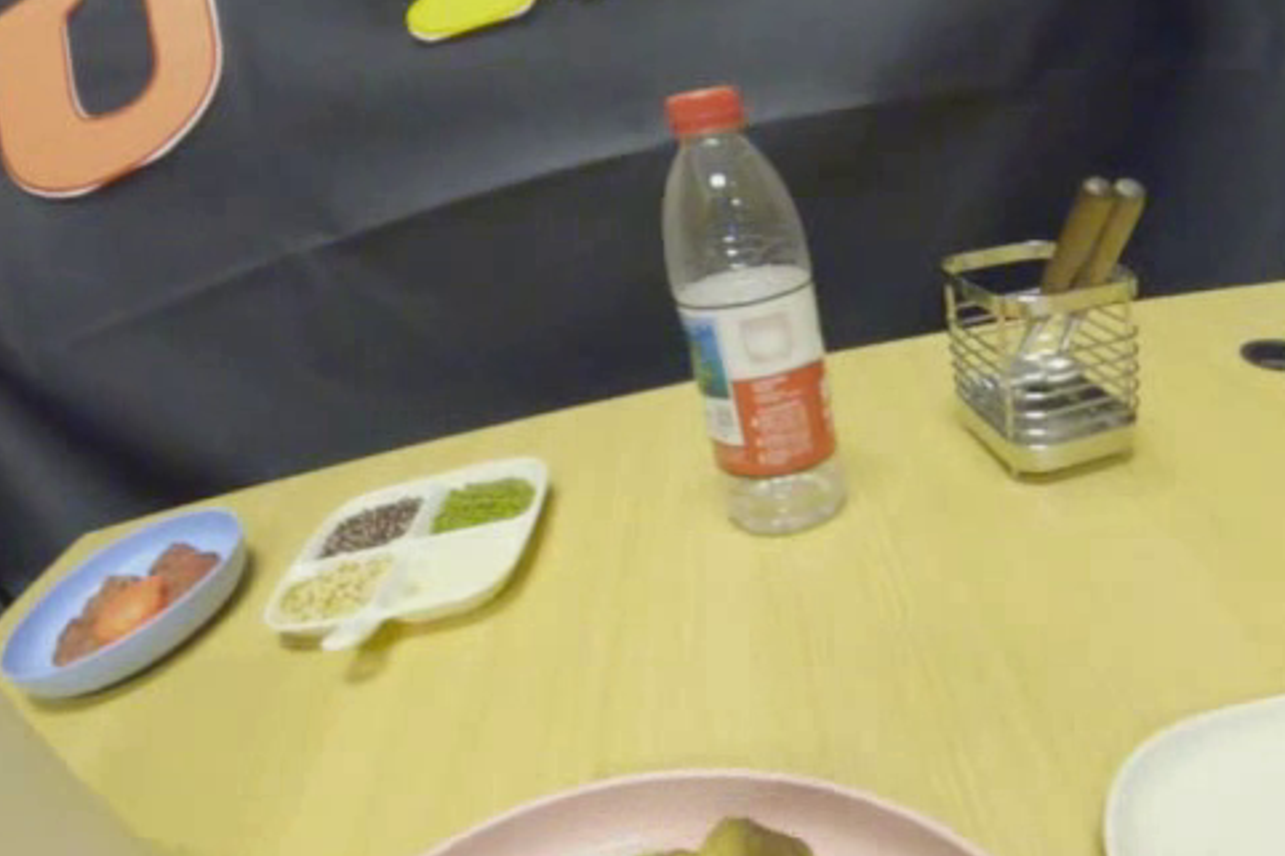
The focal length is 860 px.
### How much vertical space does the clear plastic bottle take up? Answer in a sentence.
Its top is 224 mm up.

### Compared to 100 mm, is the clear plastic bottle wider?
No.

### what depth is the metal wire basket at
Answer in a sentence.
The metal wire basket sits about 393 mm away.

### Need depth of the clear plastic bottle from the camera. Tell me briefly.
349 mm from the camera.

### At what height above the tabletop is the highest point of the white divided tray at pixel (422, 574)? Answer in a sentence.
Its top is 19 mm up.

